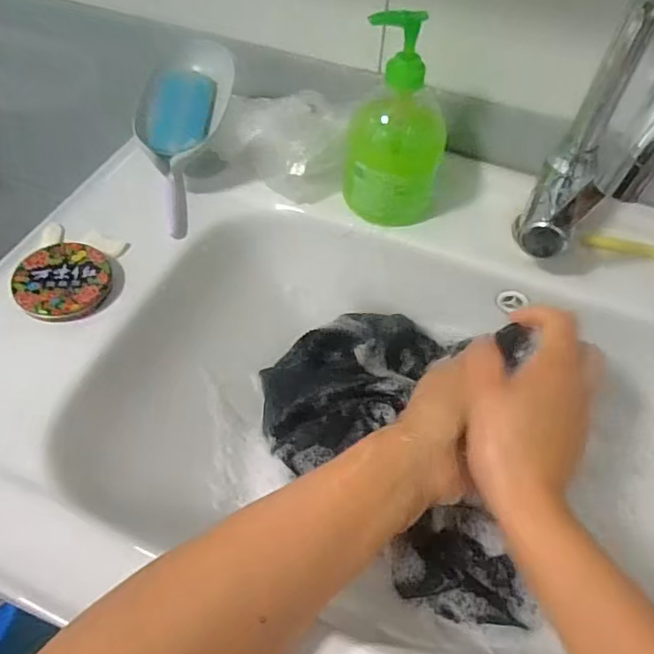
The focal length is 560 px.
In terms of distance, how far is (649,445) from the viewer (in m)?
0.480

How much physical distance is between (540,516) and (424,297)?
247 millimetres

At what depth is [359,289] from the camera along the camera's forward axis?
0.537 metres

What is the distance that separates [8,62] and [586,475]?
901mm

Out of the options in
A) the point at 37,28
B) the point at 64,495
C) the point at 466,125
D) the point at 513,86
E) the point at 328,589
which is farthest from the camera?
the point at 37,28

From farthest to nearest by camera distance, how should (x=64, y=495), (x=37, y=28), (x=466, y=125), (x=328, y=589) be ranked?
1. (x=37, y=28)
2. (x=466, y=125)
3. (x=64, y=495)
4. (x=328, y=589)

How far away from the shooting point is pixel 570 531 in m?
0.298

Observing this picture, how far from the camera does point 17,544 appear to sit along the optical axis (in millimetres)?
336

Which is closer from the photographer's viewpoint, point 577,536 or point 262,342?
point 577,536

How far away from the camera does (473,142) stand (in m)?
0.550

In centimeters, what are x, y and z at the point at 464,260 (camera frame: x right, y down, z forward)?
(12.0, -5.8, 49.0)

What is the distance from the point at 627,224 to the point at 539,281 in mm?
100

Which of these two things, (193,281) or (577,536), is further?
(193,281)

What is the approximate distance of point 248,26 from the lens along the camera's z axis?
0.524 m

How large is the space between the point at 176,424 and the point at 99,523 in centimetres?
9.6

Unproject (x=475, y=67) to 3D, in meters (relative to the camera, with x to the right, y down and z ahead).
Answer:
(0.126, -0.219, 0.476)

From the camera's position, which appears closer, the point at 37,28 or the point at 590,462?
the point at 590,462

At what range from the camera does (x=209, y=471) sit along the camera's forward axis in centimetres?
44.5

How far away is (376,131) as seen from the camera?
1.496 ft

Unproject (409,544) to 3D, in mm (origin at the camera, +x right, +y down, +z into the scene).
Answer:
(60, 159, 412)

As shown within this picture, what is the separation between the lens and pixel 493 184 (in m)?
0.523

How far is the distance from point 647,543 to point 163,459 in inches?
15.52

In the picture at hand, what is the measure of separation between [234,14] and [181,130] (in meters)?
0.130
